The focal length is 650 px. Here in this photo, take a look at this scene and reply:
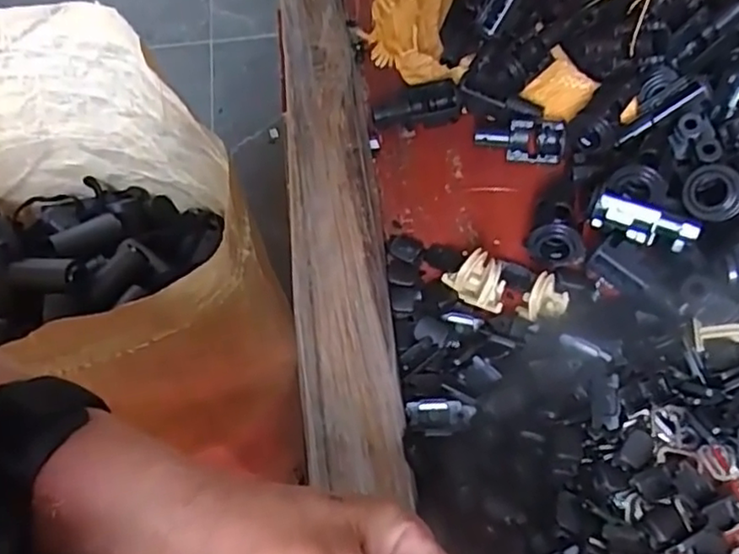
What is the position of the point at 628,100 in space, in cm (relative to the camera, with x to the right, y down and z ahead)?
(15.1, -10.3, 37.7)

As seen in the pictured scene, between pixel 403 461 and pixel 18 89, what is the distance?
506 millimetres

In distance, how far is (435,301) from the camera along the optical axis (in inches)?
12.88

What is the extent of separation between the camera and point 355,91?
402 mm

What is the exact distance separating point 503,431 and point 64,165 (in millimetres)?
559

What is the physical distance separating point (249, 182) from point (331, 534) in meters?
1.26

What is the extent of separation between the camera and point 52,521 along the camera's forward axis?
0.697 feet

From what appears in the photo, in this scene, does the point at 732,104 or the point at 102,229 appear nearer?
the point at 732,104

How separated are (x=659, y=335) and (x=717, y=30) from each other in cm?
20.1

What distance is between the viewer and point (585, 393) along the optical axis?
29.1cm

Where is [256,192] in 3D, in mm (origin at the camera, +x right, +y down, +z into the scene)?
(-246, -182, 1401)

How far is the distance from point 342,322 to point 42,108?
0.44 metres

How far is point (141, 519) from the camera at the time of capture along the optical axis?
0.675 feet

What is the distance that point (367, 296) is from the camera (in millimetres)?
321

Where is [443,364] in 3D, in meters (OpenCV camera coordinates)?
(0.035, 0.041, 0.307)

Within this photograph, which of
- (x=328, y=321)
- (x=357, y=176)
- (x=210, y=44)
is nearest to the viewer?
(x=328, y=321)

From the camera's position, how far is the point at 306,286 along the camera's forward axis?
32.2 cm

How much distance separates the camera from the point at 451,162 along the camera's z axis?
390mm

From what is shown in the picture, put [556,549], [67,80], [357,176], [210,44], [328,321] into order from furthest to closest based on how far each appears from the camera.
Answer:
[210,44] → [67,80] → [357,176] → [328,321] → [556,549]

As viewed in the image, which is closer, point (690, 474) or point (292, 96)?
point (690, 474)

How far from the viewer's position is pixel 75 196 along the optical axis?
2.282 ft

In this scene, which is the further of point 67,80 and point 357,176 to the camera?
point 67,80

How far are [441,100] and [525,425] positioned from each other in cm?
21.1
